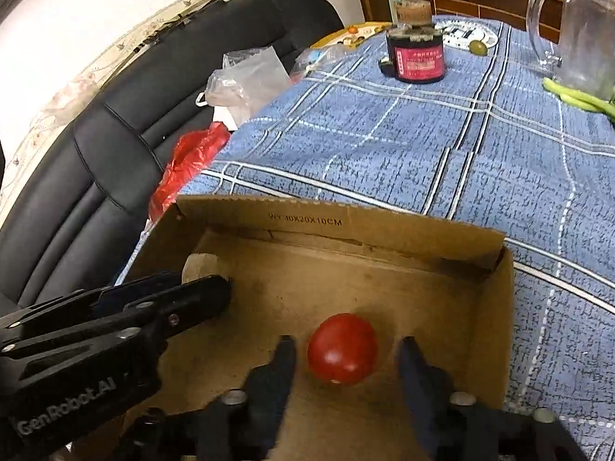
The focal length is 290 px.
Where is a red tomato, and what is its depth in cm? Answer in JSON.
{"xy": [343, 348], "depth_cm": 10.8}
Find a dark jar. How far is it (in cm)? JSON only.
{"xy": [417, 57], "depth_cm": 21.3}
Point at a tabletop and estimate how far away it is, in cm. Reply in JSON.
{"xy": [489, 157], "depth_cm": 15.6}
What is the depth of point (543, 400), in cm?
10.4
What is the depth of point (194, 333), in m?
0.15
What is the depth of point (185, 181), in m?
0.49
